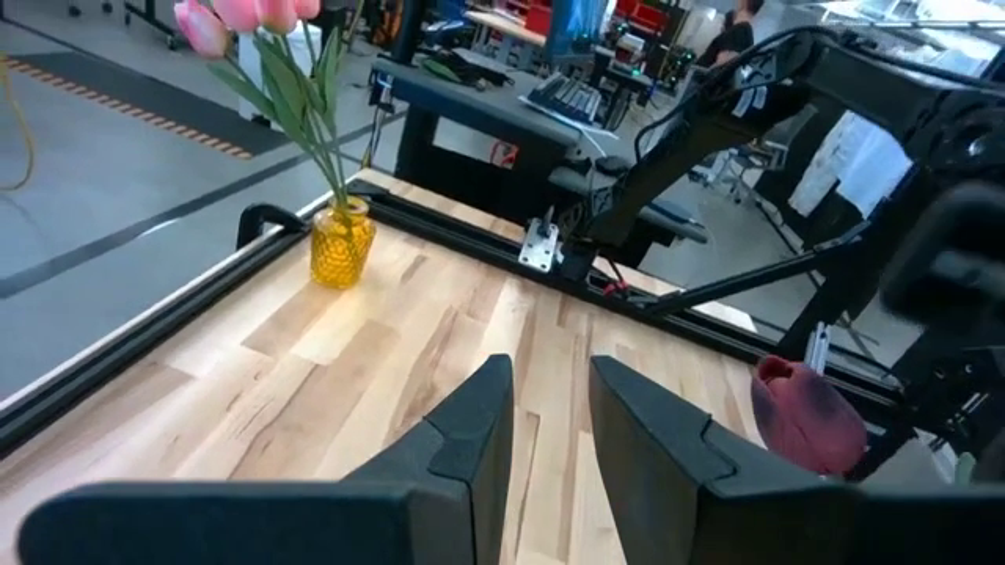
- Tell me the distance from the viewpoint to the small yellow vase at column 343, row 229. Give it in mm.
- The small yellow vase at column 343, row 229 sits about 594 millimetres away.
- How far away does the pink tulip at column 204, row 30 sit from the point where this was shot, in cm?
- Somewhere near 42.9 centimetres.
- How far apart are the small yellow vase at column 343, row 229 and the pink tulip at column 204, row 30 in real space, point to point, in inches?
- Somewhere around 9.2 inches.
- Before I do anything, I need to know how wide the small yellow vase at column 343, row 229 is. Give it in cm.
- About 6.9 centimetres across.
